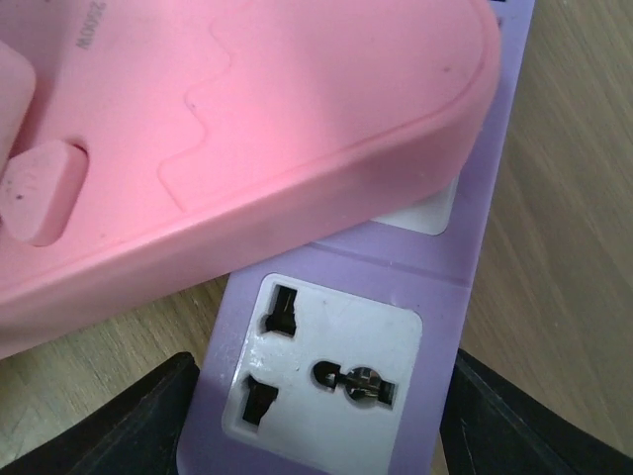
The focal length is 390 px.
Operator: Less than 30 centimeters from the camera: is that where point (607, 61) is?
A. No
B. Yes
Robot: B. Yes
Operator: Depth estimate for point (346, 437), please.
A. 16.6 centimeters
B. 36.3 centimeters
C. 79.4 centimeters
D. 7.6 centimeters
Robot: D. 7.6 centimeters
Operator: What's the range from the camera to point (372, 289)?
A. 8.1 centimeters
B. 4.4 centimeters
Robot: A. 8.1 centimeters
